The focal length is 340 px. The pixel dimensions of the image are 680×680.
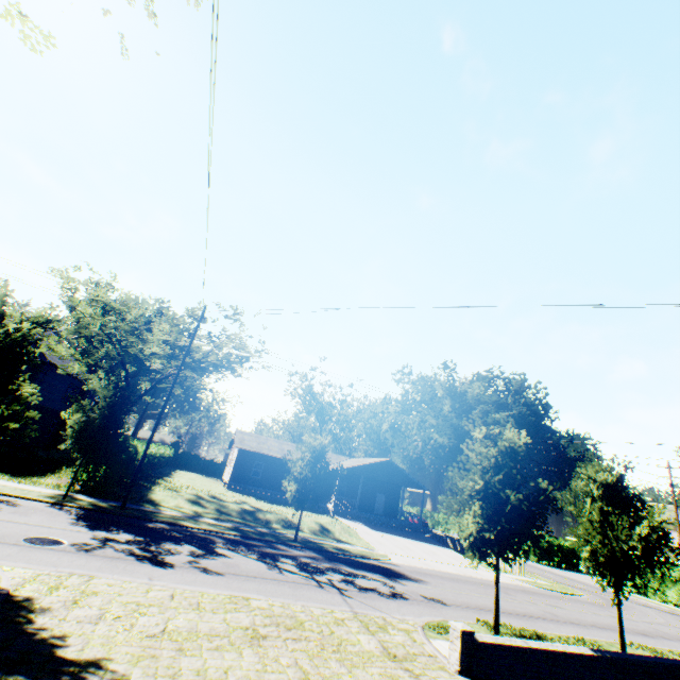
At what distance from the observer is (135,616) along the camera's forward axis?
289 inches

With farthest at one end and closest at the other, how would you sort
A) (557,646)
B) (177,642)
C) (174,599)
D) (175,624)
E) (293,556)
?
1. (293,556)
2. (557,646)
3. (174,599)
4. (175,624)
5. (177,642)

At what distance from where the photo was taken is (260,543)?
17.7m

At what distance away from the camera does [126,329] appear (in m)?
24.1

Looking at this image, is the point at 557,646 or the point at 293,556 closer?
the point at 557,646

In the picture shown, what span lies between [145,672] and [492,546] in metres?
11.4

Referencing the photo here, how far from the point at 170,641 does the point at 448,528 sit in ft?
209

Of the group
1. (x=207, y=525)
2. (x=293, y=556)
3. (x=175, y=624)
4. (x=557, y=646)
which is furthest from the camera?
(x=207, y=525)

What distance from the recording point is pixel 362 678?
6801 mm

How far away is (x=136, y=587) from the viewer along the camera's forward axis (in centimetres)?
886

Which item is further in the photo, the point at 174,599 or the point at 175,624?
the point at 174,599

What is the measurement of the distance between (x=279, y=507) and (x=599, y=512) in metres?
23.2

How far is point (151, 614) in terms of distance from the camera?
757cm

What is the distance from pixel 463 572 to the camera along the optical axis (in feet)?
74.7

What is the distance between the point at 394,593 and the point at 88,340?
78850 millimetres

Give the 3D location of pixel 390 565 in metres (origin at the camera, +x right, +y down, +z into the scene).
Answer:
(2.89, 12.93, 19.47)

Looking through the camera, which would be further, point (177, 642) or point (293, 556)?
point (293, 556)

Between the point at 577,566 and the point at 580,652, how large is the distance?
49.4 meters

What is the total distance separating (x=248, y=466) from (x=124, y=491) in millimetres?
15033

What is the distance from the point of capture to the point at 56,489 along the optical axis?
1945 centimetres

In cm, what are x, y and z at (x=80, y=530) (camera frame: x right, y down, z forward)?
(-967, 710, 1266)

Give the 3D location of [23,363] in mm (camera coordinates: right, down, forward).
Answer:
(-8113, 614, 8727)

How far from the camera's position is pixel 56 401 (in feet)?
107
